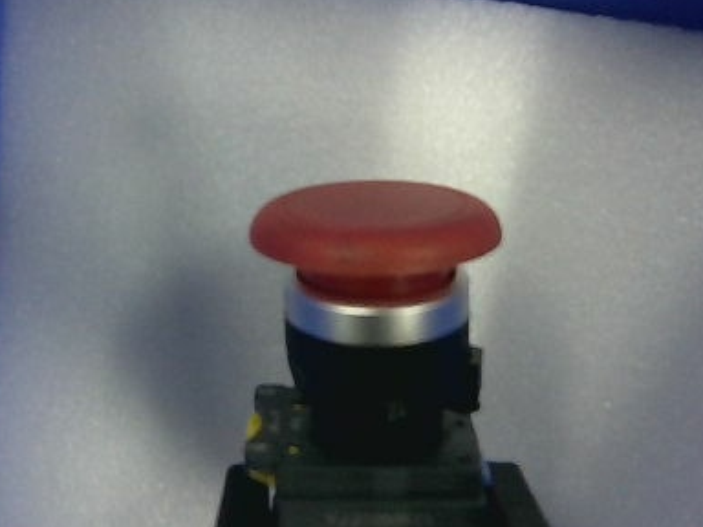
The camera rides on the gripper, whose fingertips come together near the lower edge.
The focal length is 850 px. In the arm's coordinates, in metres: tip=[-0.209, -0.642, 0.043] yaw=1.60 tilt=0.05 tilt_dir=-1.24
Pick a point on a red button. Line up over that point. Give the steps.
Red button: at (376, 229)
Where the gripper would land: (372, 514)
Offset right in the picture ≈ 0.002 m
Offset up in the picture ≈ 0.058 m
Picture right, in the arm's axes = (cos(yaw), sin(yaw)) = (cos(1.60), sin(1.60)) = (-0.029, 1.000)
Picture up, in the arm's axes = (-sin(yaw), cos(yaw)) = (-1.000, -0.029)
Move = offset right × picture right + offset up × picture up = 0.002 × (-0.029, 1.000) + 0.058 × (-1.000, -0.029) = (-0.058, 0.000) m
Goal = tip + move = (-0.209, -0.642) + (-0.058, 0.000) = (-0.267, -0.642) m
Length of the move = √((-0.058)² + 0.000²) = 0.058 m
Lined up to begin with (within 0.02 m)? 0.058 ≥ 0.02, so no
